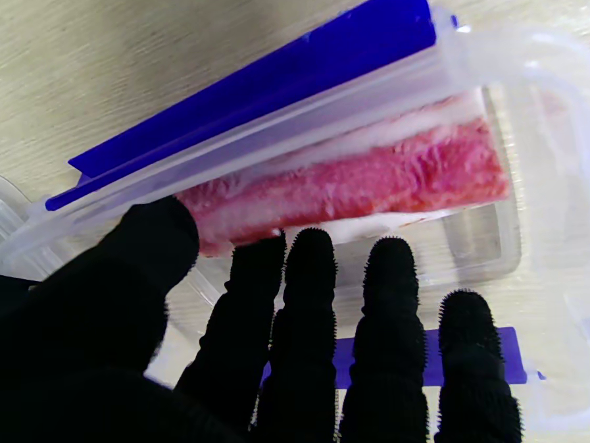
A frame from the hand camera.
[request] Let me know the depth of the spot at (589, 299).
Options: 18.4 cm | 10.7 cm
[reply] 18.4 cm
[request] Which is closer: the spot at (12, 176), the spot at (557, 198)?
Options: the spot at (557, 198) | the spot at (12, 176)
[reply] the spot at (557, 198)
[request] At what distance from the camera does the spot at (404, 9) appear?
Options: 2.8 cm | 1.3 cm | 11.7 cm | 5.7 cm
[reply] 11.7 cm
[request] What's the distance from my viewpoint to the spot at (566, 132)?
Options: 8.0 cm | 13.6 cm | 23.3 cm
[reply] 13.6 cm
[request] How far is the spot at (489, 374) from where the picture was taken?
Options: 11.5 cm | 6.5 cm
[reply] 11.5 cm
